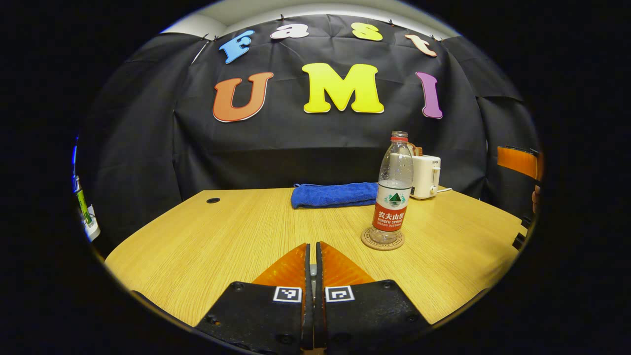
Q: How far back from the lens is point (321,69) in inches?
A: 21.7
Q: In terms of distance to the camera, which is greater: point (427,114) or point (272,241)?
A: point (427,114)
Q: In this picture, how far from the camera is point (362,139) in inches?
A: 24.3
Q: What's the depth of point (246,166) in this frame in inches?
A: 24.8
